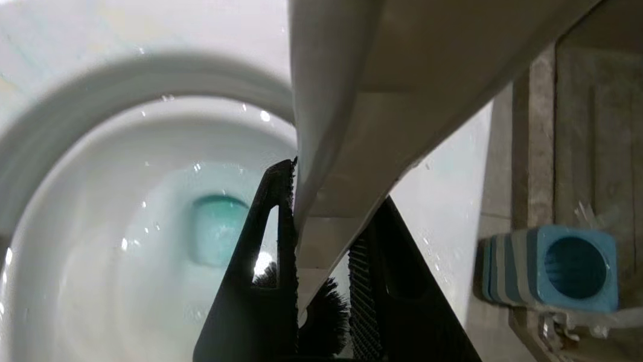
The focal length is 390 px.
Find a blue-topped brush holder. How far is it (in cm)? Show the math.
Pixel: (563, 269)
Endpoints: (548, 305), (554, 225)
Span in the image = √((554 − 548)² + (305 − 225)²) = 80 px
Actual span ≈ 9.9 cm
Depth = focal length × actual span ÷ span in the image = 390 × 9.9 ÷ 80 = 48.3 cm
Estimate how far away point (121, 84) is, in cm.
28.3
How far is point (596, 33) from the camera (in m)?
0.651
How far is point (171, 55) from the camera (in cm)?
26.9
